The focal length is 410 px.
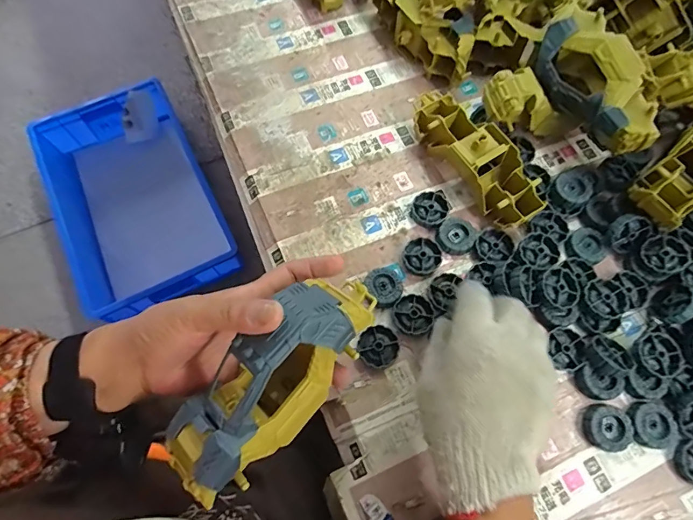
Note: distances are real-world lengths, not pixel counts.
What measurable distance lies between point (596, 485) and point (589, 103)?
0.35 metres

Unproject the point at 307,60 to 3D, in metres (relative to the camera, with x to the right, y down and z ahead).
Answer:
(-0.050, -0.257, 0.529)

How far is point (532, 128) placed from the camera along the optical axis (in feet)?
1.50

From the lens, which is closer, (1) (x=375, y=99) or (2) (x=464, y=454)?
(2) (x=464, y=454)

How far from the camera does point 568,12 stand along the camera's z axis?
41.6cm

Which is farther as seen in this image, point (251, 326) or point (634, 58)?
point (634, 58)

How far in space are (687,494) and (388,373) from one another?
27.7 cm

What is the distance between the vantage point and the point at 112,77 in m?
1.44

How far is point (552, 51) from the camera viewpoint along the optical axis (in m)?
0.42

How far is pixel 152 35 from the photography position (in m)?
1.46

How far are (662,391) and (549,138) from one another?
0.29 m

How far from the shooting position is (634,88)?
38.6 centimetres

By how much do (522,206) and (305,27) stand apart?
37.1 cm

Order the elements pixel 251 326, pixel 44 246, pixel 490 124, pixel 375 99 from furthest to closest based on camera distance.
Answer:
pixel 44 246 → pixel 375 99 → pixel 490 124 → pixel 251 326

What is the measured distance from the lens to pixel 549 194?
44.5 cm

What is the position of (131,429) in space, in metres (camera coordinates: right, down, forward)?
(-0.165, 0.130, 0.315)

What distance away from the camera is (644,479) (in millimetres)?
359

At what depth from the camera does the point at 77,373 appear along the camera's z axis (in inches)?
11.21

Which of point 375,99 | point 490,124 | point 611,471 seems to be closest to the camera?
point 611,471

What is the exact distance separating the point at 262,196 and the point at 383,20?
11.74 inches

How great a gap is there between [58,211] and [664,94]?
1.43m

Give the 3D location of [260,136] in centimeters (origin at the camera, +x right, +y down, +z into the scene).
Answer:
(-10.0, -14.3, 47.9)

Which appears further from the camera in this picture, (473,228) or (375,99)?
(375,99)
